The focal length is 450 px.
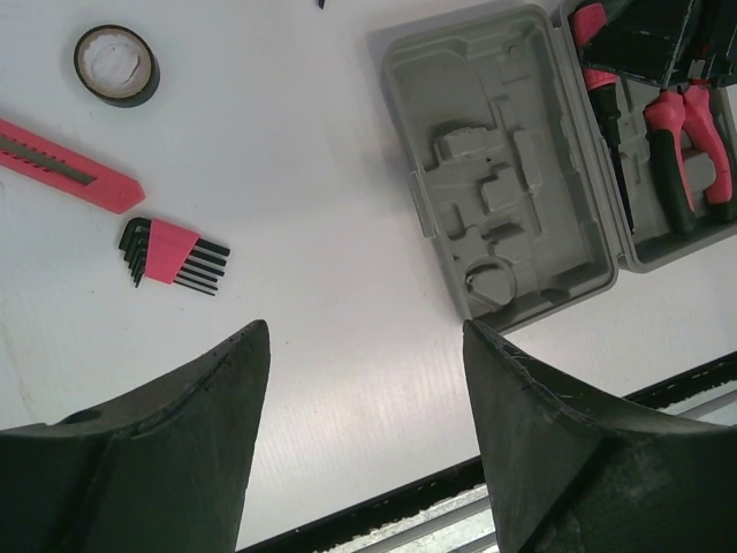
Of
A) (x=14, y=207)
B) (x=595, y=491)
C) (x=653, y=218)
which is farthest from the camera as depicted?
(x=653, y=218)

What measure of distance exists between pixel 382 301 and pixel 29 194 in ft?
0.72

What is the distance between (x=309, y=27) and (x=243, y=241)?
0.14 m

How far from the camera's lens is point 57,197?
25.9 cm

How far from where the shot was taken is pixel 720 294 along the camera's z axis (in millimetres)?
370

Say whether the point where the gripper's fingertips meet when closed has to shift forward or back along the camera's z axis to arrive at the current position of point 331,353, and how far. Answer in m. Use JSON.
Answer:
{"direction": "forward", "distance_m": 0.151}

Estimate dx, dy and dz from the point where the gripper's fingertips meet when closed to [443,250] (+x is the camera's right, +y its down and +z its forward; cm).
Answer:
(5.0, -3.6, 14.7)

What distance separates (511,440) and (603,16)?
322 millimetres

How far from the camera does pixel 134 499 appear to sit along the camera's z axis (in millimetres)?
65

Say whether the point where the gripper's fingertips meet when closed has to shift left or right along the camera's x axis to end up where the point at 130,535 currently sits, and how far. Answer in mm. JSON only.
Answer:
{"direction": "left", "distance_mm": 35}

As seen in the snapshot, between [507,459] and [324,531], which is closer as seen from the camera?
[507,459]

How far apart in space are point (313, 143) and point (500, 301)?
0.539 feet

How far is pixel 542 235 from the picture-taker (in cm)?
32.1

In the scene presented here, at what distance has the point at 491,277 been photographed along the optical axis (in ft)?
1.01

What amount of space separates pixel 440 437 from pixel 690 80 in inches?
10.56

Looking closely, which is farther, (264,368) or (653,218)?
(653,218)

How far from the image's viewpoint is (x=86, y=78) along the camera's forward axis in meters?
0.25

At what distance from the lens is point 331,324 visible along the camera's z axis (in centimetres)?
29.9

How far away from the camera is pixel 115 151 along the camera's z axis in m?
0.26

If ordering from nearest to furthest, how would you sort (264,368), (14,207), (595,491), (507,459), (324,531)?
(595,491)
(507,459)
(264,368)
(14,207)
(324,531)

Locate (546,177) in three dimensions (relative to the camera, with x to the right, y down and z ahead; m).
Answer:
(0.124, -0.071, 0.319)

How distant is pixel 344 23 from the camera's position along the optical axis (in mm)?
290

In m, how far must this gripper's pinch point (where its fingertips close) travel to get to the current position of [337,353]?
0.16

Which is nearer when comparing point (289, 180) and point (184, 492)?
point (184, 492)

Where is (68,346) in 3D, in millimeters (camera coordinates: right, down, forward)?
(-181, 41, 264)

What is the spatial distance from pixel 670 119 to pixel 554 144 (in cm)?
8.9

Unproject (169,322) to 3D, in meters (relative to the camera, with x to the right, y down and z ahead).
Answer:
(-0.125, 0.028, 0.276)
